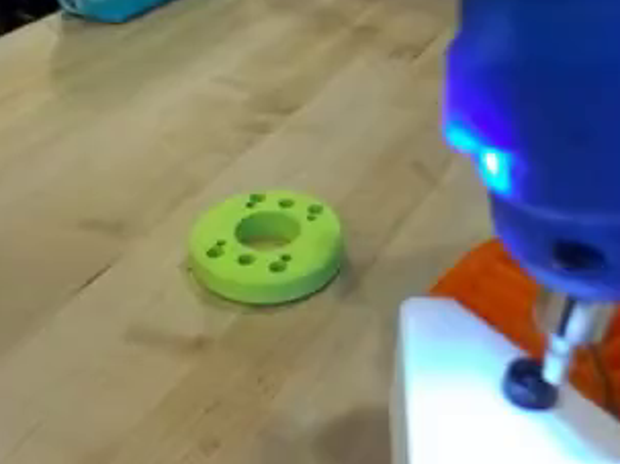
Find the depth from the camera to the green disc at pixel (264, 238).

17.5 inches

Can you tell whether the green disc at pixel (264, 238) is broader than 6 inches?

no

